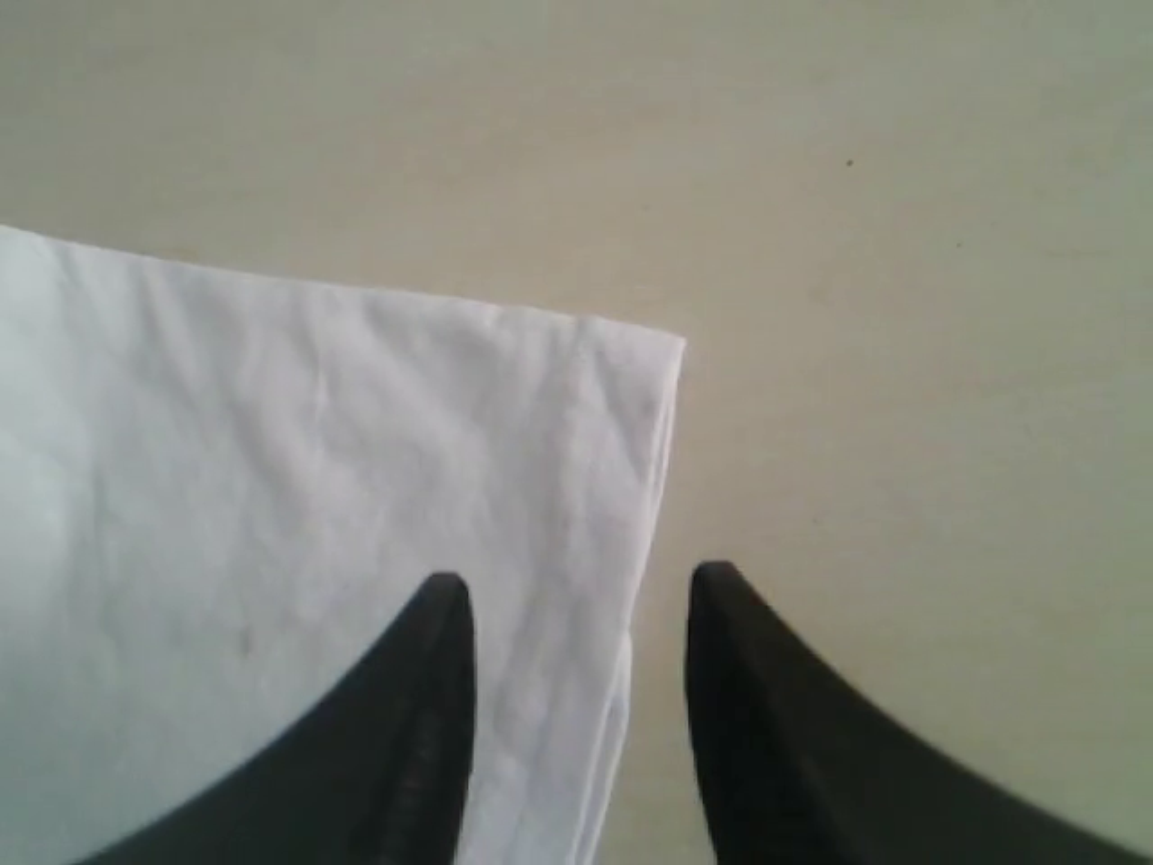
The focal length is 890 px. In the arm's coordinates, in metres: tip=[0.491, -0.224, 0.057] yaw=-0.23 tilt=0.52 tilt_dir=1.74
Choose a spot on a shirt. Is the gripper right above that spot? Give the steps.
Shirt: pixel (272, 469)
Spot straight below the gripper: (638, 593)
Error right in the image ≈ -0.084 m
Error up in the image ≈ 0.025 m
Image right, in the arm's axes = (cos(yaw), sin(yaw)) = (cos(-0.23), sin(-0.23)) = (0.974, -0.228)
Image up, in the arm's axes = (-sin(yaw), cos(yaw)) = (0.228, 0.974)
Move = error right · image right + error up · image up = -0.084 · (0.974, -0.228) + 0.025 · (0.228, 0.974) = (-0.076, 0.044) m
New position = tip + move = (0.491, -0.224) + (-0.076, 0.044) = (0.415, -0.180) m
Distance to move = √((-0.076)² + 0.044²) = 0.088 m
Lined up (within 0.02 m)? 0.088 ≥ 0.02, so no
